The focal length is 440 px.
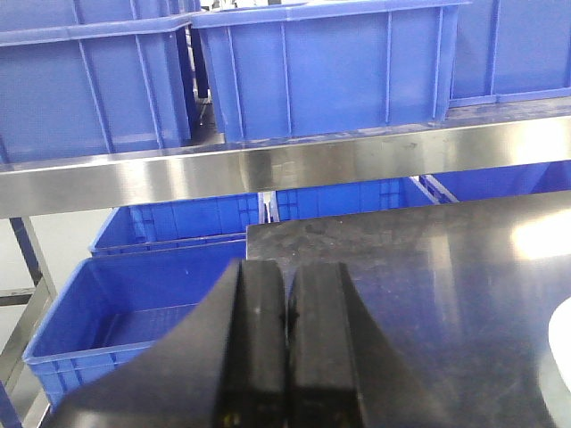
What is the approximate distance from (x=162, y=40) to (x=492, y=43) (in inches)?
19.13

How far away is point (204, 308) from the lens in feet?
0.300

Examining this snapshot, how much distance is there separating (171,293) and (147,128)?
0.556m

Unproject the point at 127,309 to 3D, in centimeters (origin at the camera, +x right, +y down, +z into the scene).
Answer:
(-34.2, 26.5, 102.3)

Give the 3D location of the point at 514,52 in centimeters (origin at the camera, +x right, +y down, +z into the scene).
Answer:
(36.5, -21.9, 68.2)

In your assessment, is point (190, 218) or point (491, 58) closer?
point (491, 58)

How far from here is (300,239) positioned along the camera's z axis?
53.7cm

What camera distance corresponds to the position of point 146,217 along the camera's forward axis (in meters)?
1.258

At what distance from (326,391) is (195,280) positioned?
0.986m

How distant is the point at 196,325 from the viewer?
0.084 m

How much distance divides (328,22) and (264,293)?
0.511 m

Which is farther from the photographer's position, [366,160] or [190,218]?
[190,218]

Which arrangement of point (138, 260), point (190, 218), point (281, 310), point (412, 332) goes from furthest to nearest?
point (190, 218), point (138, 260), point (412, 332), point (281, 310)

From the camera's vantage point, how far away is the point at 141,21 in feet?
1.693

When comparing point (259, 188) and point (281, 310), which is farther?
point (259, 188)

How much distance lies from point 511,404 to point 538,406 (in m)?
0.018

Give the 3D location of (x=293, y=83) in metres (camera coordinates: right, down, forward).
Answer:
(0.023, -0.146, 0.579)

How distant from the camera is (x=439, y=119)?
611 millimetres

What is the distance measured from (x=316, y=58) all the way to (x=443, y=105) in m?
0.189

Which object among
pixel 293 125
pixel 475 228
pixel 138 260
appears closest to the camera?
pixel 475 228

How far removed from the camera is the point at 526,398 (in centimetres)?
31.6

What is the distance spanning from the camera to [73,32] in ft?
1.679

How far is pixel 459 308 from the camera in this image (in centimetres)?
40.6
